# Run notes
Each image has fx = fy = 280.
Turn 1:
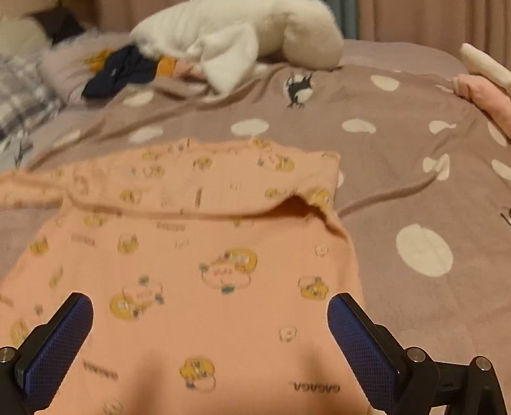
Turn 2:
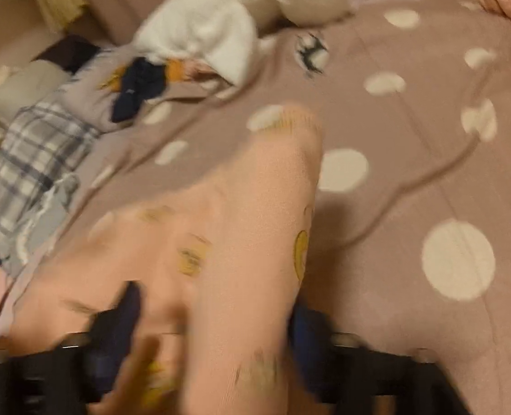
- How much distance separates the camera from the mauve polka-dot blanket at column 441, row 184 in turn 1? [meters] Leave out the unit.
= 0.313
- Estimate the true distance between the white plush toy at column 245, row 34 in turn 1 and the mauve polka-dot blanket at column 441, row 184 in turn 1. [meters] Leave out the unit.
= 0.461
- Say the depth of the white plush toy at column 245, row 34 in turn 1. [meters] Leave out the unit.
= 0.507
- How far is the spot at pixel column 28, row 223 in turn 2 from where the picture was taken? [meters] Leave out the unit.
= 0.549
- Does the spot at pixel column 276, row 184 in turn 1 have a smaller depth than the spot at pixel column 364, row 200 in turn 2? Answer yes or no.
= no
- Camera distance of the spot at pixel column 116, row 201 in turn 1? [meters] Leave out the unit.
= 0.299
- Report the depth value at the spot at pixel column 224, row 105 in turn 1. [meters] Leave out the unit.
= 0.537
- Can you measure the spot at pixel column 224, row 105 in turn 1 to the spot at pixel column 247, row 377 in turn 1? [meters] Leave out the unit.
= 0.498
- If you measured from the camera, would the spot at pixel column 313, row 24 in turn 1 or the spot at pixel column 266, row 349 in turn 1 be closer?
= spot at pixel column 266, row 349 in turn 1
